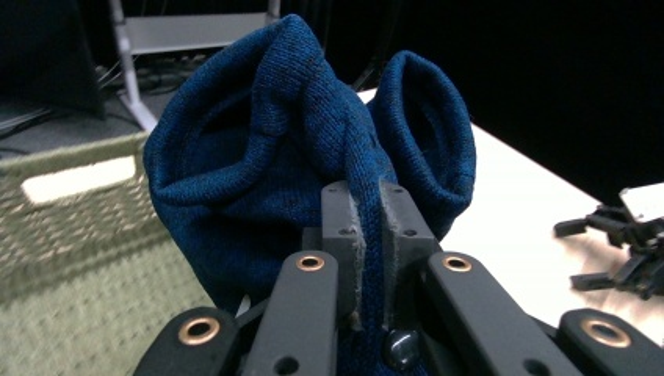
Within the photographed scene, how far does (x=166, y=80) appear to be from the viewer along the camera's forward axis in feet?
5.99

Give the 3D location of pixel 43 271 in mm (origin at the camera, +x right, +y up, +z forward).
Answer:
(-261, -75, 305)

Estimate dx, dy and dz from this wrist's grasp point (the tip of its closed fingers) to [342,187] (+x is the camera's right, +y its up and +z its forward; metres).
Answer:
(-0.007, 0.008, -0.011)

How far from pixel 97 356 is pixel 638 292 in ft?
1.83

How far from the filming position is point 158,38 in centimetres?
156.6

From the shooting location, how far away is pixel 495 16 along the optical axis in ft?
4.34

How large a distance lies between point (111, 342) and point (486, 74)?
1545mm

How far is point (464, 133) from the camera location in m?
0.14

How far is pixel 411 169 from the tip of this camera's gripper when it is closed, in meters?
0.03

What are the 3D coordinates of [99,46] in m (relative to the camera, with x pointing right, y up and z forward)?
(-1.141, 0.697, 1.653)

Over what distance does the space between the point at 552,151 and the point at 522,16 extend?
513mm

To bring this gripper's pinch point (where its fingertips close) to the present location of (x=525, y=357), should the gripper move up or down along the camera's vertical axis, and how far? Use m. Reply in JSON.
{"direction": "down", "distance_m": 0.017}

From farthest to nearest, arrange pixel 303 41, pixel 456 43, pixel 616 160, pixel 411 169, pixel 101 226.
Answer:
1. pixel 456 43
2. pixel 616 160
3. pixel 101 226
4. pixel 411 169
5. pixel 303 41

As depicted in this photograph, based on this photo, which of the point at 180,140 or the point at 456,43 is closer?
the point at 180,140

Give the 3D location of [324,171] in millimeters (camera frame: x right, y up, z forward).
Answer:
(-2, 5, 111)

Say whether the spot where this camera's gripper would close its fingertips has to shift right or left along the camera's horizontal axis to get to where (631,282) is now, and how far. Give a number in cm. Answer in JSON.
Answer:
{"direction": "right", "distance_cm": 34.5}

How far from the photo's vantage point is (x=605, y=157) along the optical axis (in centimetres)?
115.2

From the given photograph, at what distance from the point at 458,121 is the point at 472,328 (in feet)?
0.34

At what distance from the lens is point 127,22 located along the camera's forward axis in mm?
1444

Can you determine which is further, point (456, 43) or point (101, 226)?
point (456, 43)

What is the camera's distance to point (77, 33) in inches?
44.82

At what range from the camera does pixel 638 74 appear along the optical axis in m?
1.02

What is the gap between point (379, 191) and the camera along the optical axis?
0.316 ft

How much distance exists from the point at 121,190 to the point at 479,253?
1.407 feet

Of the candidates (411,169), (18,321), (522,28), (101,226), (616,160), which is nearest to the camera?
(411,169)

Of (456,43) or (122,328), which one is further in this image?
(456,43)

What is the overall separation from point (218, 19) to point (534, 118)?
1.52 metres
